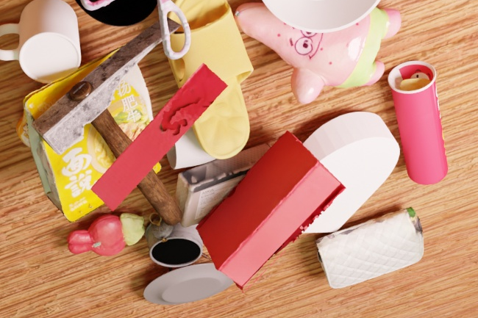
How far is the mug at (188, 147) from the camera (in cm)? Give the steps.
Opposite edges: (170, 165), (199, 143)
Physical span across the view ≈ 5.7 cm
Span in pixels = √((199 - 170)² + (165 - 143)²) = 36 px
Focal length ≈ 670 px
Distance from the camera = focal length · physical span / span in pixels = 670 · 5.7 / 36 = 106.1 cm
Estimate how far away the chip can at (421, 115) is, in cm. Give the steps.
Opposite edges: (411, 60), (425, 184)
Physical span across the view ≈ 20.2 cm
Span in pixels = √((425 - 411)² + (184 - 60)²) = 125 px
Distance from the camera = focal length · physical span / span in pixels = 670 · 20.2 / 125 = 108.3 cm
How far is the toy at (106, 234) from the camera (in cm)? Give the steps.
Opposite edges: (67, 237), (144, 234)
Physical span across the view ≈ 12.8 cm
Span in pixels = √((144 - 67)² + (237 - 234)²) = 77 px
Distance from the camera = focal length · physical span / span in pixels = 670 · 12.8 / 77 = 111.4 cm
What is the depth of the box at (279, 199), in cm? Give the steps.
Opposite edges: (213, 263), (317, 158)
Physical span across the view ≈ 23.8 cm
Span in pixels = √((317 - 213)² + (263 - 158)²) = 148 px
Distance from the camera = focal length · physical span / span in pixels = 670 · 23.8 / 148 = 107.7 cm
